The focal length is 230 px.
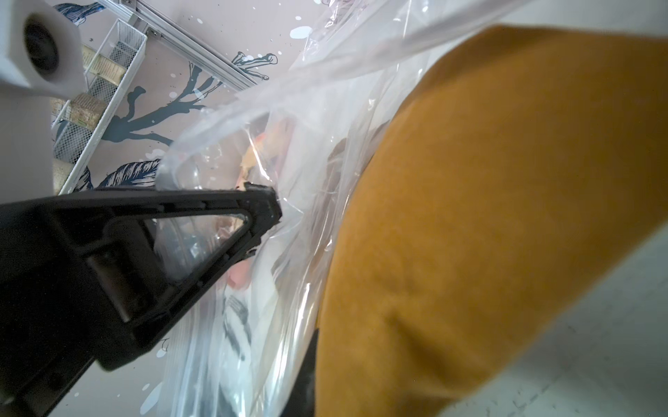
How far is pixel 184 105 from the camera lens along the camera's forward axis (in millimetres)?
656

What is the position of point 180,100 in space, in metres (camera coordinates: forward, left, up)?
(0.651, 0.432, 0.273)

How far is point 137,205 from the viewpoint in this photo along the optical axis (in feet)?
0.31

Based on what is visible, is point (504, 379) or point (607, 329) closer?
point (607, 329)

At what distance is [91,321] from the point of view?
89mm

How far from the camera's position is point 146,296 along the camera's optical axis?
0.10 m

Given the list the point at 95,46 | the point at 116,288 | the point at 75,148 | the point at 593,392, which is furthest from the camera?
the point at 95,46

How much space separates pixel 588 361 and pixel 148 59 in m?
0.90

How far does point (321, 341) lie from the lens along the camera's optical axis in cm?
7.1

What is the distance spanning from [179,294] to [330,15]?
2.031 ft

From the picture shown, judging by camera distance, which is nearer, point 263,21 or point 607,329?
point 607,329

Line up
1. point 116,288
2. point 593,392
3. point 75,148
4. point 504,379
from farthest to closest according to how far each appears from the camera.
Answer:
point 75,148 → point 504,379 → point 593,392 → point 116,288

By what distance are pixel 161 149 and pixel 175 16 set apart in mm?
326

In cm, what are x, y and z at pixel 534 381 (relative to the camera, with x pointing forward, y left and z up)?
(13.5, -11.5, -9.5)

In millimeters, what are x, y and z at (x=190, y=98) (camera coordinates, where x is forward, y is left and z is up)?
(667, 412, 285)

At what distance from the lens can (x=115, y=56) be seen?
497mm

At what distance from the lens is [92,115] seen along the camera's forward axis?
1.498ft

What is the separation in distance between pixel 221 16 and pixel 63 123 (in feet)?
1.33

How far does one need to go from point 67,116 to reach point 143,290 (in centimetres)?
57.9

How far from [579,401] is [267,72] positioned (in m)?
0.84

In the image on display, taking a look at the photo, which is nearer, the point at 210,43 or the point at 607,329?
the point at 607,329

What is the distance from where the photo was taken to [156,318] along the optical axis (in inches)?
3.93

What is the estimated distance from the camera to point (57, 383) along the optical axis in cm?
8.2
